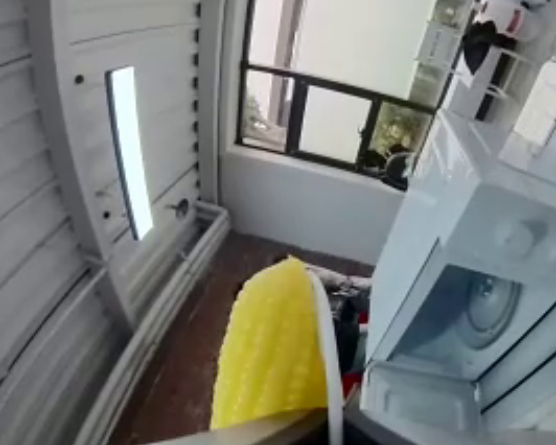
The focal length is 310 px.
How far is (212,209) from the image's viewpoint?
4.16 meters

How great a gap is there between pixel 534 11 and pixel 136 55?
318.4cm

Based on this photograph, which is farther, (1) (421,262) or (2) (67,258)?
(2) (67,258)

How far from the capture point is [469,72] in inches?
84.74

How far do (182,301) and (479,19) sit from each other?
3.91 meters

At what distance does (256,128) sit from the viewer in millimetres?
3943

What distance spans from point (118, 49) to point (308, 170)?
224.6 centimetres

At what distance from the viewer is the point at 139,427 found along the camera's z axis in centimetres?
239.6

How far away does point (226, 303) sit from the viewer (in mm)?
3525

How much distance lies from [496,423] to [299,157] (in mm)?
3652

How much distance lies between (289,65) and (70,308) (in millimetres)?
3068

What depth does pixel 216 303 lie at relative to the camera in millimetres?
3508

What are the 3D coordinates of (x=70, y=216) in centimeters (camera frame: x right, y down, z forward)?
(-146.0, -6.8, 210.4)

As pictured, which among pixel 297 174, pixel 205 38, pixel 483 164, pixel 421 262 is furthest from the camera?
pixel 297 174

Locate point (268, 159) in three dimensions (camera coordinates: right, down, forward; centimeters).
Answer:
(-11.9, -73.7, 374.0)

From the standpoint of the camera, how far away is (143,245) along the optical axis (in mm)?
3202

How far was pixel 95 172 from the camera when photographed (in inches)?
90.39

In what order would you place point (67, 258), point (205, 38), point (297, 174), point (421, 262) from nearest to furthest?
1. point (421, 262)
2. point (67, 258)
3. point (205, 38)
4. point (297, 174)

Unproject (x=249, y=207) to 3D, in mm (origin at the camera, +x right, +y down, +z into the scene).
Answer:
(-371, -193, 4184)

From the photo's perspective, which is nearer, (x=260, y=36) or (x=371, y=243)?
(x=260, y=36)

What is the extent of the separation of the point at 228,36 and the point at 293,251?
2682mm

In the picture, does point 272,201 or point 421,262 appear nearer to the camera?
point 421,262

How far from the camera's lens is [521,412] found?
385 millimetres
